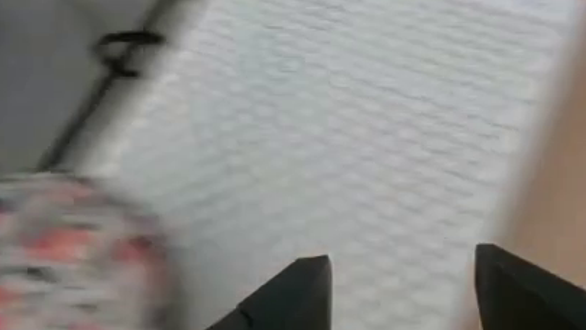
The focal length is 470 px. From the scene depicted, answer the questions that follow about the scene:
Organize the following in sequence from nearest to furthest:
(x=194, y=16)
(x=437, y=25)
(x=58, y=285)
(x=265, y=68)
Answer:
(x=58, y=285)
(x=437, y=25)
(x=265, y=68)
(x=194, y=16)

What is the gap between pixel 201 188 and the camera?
0.254 m

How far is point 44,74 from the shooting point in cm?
181.6

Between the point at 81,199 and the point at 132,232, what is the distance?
2.7 centimetres

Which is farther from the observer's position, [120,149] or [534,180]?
[534,180]

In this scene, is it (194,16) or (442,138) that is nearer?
(442,138)

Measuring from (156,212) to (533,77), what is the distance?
0.205 metres

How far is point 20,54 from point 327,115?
6.503ft

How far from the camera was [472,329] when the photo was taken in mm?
305

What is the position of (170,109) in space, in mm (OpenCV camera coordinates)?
(-69, -32, 283)

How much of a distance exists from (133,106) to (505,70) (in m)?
0.211

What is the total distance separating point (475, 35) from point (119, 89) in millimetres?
1590

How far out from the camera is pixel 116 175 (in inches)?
10.82

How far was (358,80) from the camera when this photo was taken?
251mm

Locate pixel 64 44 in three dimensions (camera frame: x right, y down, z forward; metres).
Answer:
(-0.827, -0.442, 1.849)

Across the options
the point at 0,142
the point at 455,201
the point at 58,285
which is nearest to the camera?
the point at 58,285

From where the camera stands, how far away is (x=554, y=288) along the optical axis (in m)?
0.074

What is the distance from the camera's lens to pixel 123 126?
0.288 meters

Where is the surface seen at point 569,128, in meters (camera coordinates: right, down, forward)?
(0.213, -0.029, 0.337)

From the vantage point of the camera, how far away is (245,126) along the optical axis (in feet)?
0.860

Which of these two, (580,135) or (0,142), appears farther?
(0,142)

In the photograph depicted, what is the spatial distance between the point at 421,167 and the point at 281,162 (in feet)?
0.236

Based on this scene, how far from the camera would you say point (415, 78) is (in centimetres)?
24.1
